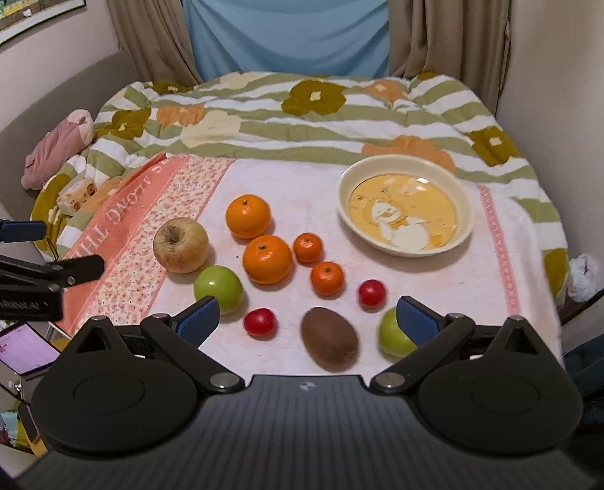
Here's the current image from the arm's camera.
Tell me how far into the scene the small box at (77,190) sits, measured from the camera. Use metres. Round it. approximately 0.70 m
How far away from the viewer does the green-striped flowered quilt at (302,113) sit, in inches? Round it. approximately 38 in
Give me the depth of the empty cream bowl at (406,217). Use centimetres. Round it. approximately 38 cm
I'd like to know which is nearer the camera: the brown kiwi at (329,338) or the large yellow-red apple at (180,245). the brown kiwi
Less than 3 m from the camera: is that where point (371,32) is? yes
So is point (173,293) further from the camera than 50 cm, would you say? no
